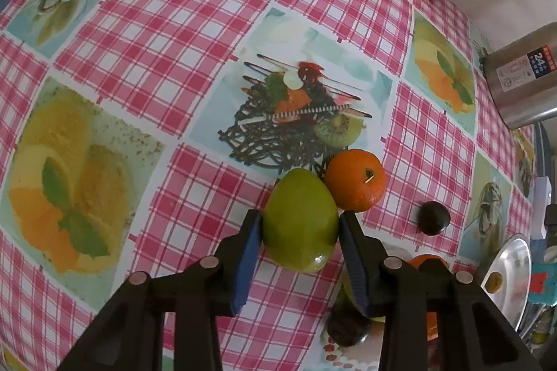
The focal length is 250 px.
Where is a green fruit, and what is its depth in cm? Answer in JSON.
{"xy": [301, 210], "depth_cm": 10.9}
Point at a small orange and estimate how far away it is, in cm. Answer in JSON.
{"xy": [354, 177], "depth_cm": 12.8}
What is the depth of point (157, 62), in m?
0.13
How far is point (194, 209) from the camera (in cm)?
12.3
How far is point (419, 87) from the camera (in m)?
0.20
